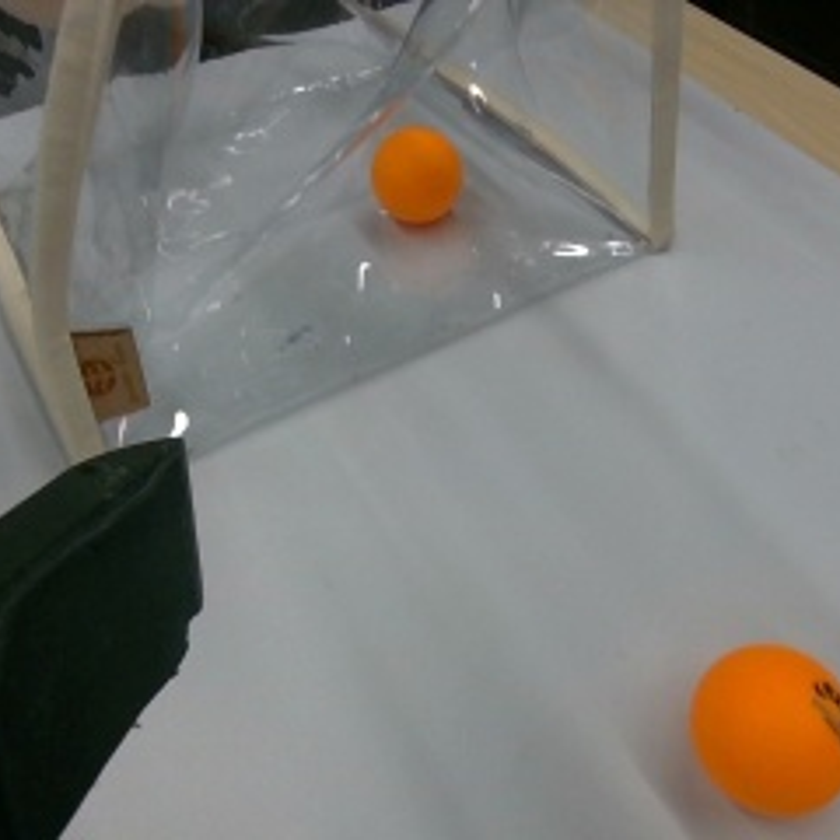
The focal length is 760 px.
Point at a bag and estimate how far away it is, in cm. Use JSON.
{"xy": [285, 183], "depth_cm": 36.5}
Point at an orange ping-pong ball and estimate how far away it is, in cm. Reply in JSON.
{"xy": [775, 736], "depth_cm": 17.2}
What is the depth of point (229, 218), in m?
0.35
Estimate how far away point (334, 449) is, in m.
0.27
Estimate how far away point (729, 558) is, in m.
0.24
